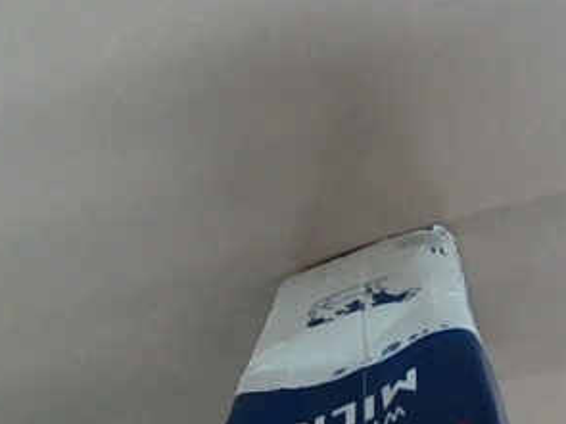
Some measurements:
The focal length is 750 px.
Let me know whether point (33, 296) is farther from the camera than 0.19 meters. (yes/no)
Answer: yes
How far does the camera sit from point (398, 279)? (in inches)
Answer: about 9.8 inches
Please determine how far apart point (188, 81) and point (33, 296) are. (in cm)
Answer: about 11.8 centimeters
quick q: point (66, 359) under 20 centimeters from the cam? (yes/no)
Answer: no
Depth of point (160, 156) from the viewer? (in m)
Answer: about 0.303 meters
